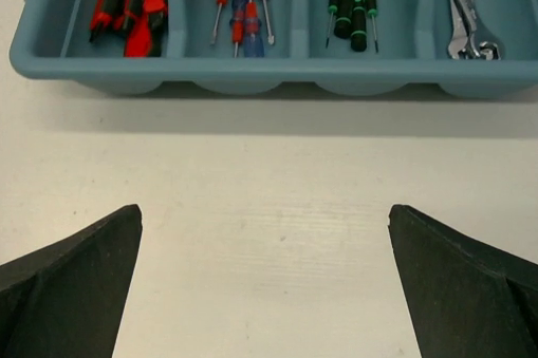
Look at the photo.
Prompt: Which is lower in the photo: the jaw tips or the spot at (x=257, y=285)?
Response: The spot at (x=257, y=285) is lower in the photo.

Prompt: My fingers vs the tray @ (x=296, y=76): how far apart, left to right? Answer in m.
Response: My estimate is 0.026 metres right.

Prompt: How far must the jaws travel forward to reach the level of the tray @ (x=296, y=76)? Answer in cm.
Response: That'd be 19.1 centimetres.

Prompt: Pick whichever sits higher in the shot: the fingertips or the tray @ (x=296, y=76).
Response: The tray @ (x=296, y=76) is higher in the shot.

